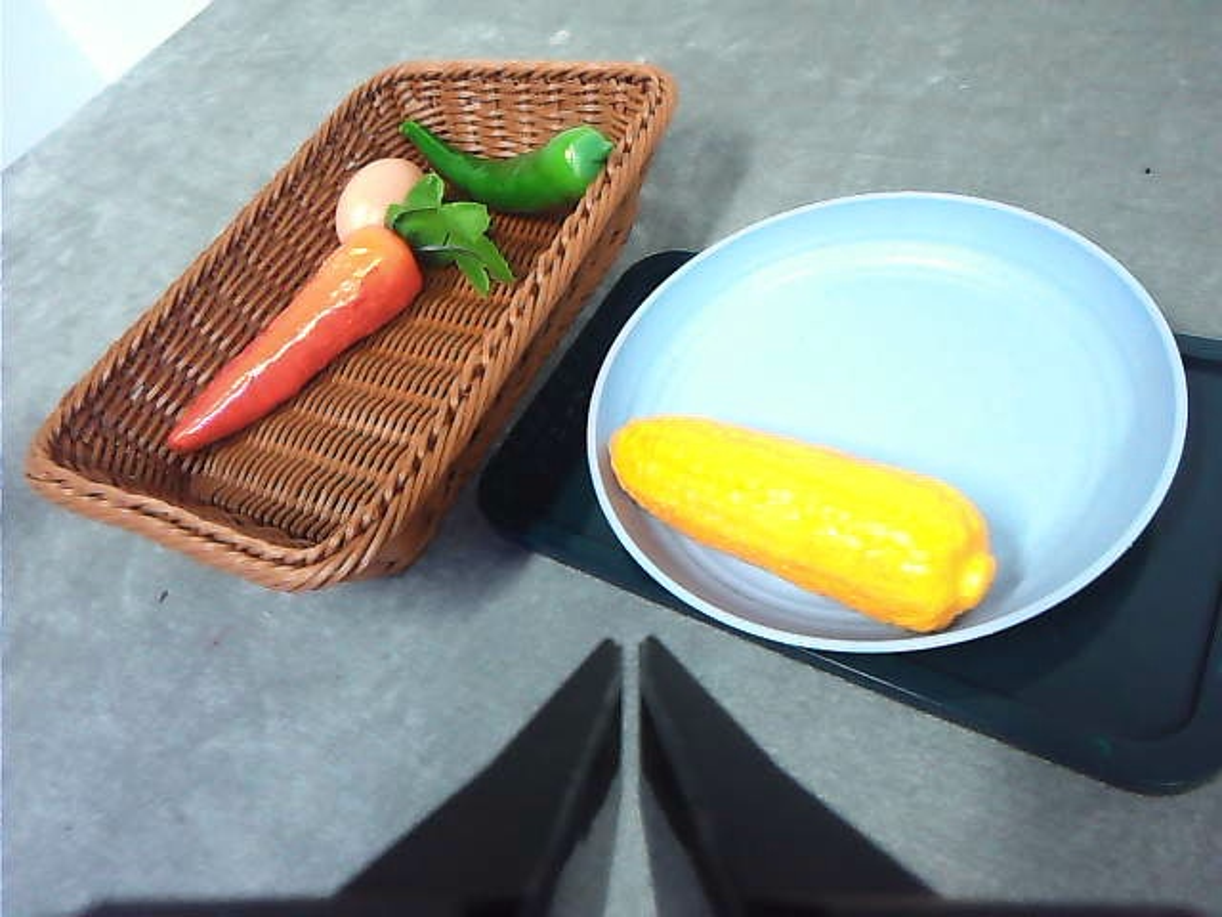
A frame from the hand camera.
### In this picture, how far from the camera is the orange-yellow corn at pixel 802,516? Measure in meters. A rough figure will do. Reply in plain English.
Along the camera's viewing axis, the orange-yellow corn at pixel 802,516 is 0.26 meters out.

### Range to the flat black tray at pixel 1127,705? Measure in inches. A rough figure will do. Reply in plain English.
The camera is separated from the flat black tray at pixel 1127,705 by 10 inches.

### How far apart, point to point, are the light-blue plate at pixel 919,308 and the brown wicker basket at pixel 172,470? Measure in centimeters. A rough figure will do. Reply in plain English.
The vector from the light-blue plate at pixel 919,308 to the brown wicker basket at pixel 172,470 has a length of 33 centimeters.

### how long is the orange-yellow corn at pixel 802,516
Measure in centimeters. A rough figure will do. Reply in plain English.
Tip to tip, the orange-yellow corn at pixel 802,516 measures about 13 centimeters.

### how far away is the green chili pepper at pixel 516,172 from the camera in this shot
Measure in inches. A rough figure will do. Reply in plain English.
Relative to the camera, the green chili pepper at pixel 516,172 sits at a depth of 16 inches.

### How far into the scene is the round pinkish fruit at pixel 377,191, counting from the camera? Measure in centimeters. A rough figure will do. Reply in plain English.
Measured from the camera, the round pinkish fruit at pixel 377,191 is 42 centimeters away.

